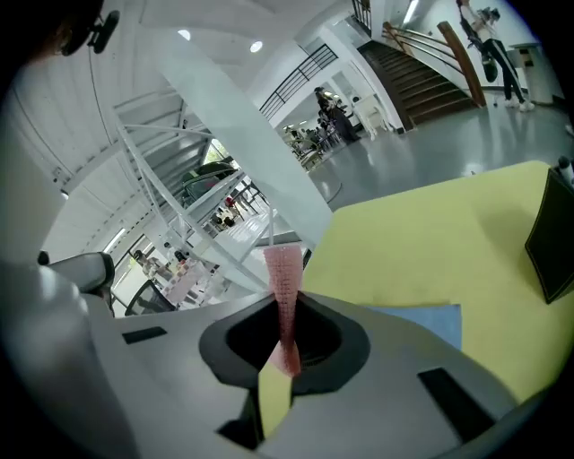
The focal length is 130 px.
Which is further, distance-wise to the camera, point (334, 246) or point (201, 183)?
point (201, 183)

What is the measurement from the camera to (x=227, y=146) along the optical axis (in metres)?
0.716

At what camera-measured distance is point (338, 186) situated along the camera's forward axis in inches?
58.88

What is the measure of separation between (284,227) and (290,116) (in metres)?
5.364

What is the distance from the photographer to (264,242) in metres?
1.819

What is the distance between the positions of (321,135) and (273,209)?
14.353ft

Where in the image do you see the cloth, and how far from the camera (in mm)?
(282,287), 88 mm

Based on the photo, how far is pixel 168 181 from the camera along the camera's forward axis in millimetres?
976

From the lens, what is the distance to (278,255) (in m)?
0.092

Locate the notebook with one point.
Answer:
(423,319)

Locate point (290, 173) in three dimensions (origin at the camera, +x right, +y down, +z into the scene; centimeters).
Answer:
(0.8, -33.0, 81.9)

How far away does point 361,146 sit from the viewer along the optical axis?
2.123m

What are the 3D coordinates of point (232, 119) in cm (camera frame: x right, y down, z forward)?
(-32.0, -60.9, 62.9)

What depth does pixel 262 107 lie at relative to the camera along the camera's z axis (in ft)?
15.458

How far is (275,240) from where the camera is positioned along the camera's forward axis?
1.594 metres

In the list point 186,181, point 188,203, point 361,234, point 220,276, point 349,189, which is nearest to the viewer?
point 361,234

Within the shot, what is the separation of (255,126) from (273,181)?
1.160 feet

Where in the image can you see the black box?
(550,239)

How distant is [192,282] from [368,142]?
3.851 meters

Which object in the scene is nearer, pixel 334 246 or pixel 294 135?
pixel 334 246
